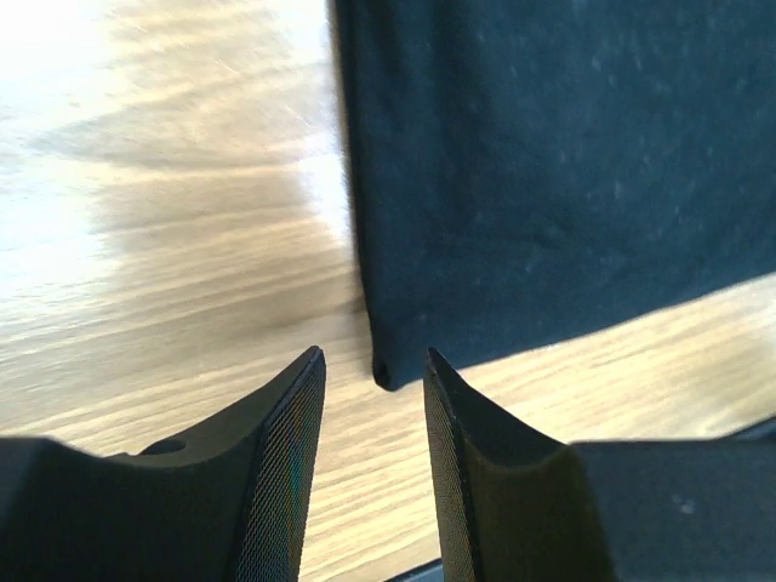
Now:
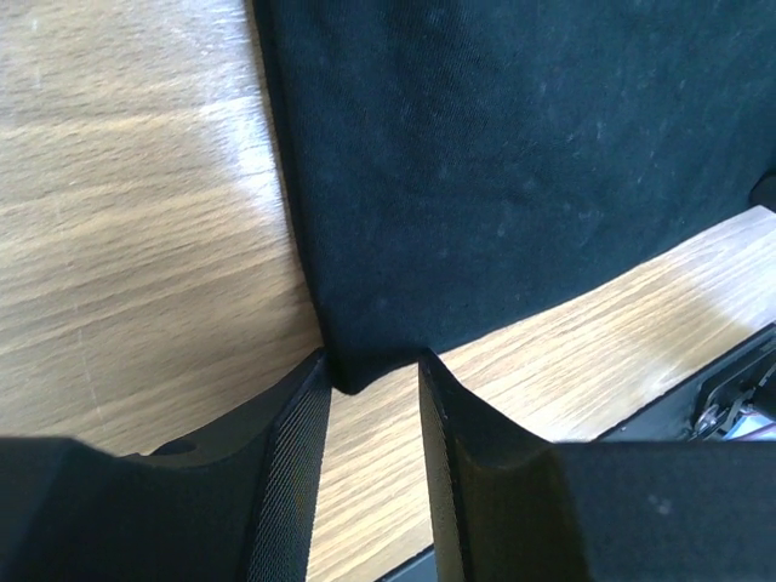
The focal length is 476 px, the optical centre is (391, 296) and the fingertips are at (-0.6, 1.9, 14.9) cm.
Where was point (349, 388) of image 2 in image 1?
[389, 385]
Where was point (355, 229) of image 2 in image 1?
[405, 258]
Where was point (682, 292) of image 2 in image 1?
[727, 341]
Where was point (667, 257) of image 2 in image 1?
[705, 305]
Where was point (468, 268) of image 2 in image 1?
[498, 296]
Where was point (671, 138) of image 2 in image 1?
[698, 198]
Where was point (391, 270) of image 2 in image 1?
[432, 292]
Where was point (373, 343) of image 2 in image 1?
[412, 350]
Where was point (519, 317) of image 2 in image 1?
[542, 342]
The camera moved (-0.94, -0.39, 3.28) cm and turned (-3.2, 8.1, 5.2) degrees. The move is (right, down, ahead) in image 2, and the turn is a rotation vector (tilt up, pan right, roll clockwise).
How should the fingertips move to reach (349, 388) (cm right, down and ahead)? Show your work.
Same point in image 1: (389, 385)
Lens distortion: small
With the camera's turn undone = (389, 385) rotated by (3.2, -8.1, -5.2) degrees = (329, 361)
Shift in y = 361 - 388 = -27 px
Pixels from centre = 361 - 296 = 65 px
Depth = (focal length × move down - pixels from centre × move ahead) / shift = (476 × (-0.39) - 65 × 3.28) / (-27) = (-185.64 - 213.2) / (-27) = -398.84 / (-27) = 14.8 cm
Right of the camera = (x - centre x) × depth / focal length = (349 - 391) × 14.8 / 476 = -1.3 cm
Down from the camera = (y - centre y) × depth / focal length = (388 - 296) × 14.8 / 476 = 2.9 cm
From the fingertips = (right, down, depth) - fingertips = (-1.3, 2.9, 14.8) - (-0.6, 1.9, 14.9) = (-0.7, 1.0, -0.1) cm
Between the fingers? yes
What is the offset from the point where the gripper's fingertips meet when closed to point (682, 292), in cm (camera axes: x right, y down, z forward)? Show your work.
Same point in image 1: (727, 341)
Lens distortion: small
With the camera's turn undone = (727, 341) rotated by (3.2, -8.1, -5.2) degrees = (636, 287)
Shift in x = 636 - 682 = -46 px
Pixels from centre = 636 - 391 = 245 px
Depth = (focal length × move right - pixels from centre × move ahead) / shift = (476 × (-0.94) - 245 × 3.28) / (-46) = (-447.44 - 803.6) / (-46) = -1251.04 / (-46) = 27.2 cm
Right of the camera ≈ 16.8 cm
Down from the camera ≈ -0.2 cm
From the fingertips = (right, down, depth) - fingertips = (16.8, -0.2, 27.2) - (-0.6, 1.9, 14.9) = (17.4, -2.1, 12.3) cm
Between the fingers? no
